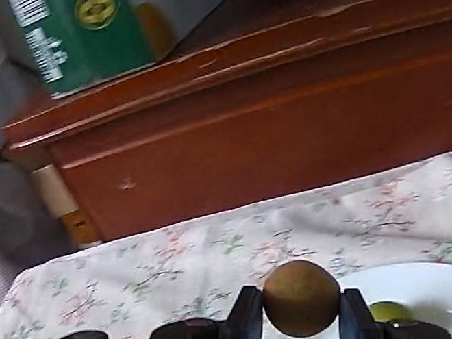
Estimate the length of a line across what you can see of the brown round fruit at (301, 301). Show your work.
Real size: about 2.2 cm
Edge pixels: (301, 260), (301, 337)
Size in pixels = 337 - 260 = 77 px
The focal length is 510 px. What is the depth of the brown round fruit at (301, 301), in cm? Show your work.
Distance = focal length * real size / size in pixels = 510 * 2.2 / 77 = 14.6 cm
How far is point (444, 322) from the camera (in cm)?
30.3
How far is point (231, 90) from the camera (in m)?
0.400
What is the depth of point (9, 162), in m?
0.625
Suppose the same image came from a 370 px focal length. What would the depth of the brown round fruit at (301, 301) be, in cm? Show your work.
Distance = focal length * real size / size in pixels = 370 * 2.2 / 77 = 10.6 cm
